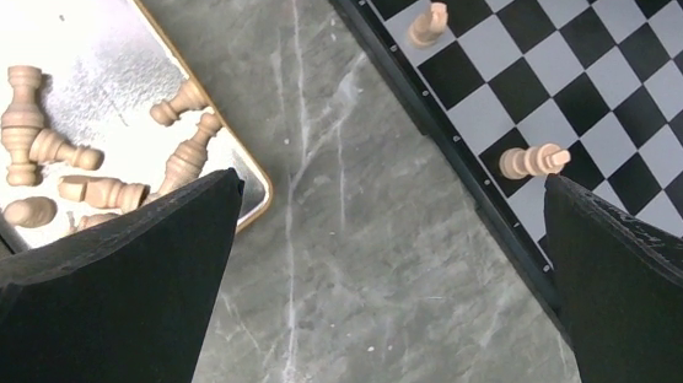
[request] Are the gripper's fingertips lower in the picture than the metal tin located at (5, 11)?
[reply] yes
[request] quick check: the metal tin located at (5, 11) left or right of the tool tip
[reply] left
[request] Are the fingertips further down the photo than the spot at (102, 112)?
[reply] yes
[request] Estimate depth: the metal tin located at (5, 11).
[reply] about 10.4 inches
